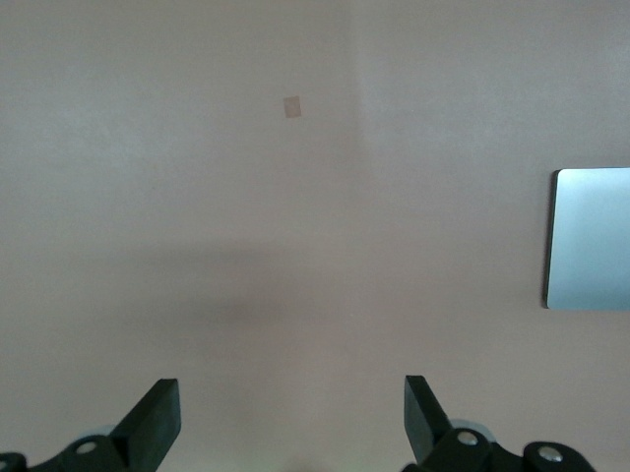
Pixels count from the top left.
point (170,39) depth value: 55.9 cm
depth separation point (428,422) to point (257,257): 49.1 cm
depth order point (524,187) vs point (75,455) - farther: point (524,187)
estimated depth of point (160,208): 60.5 cm
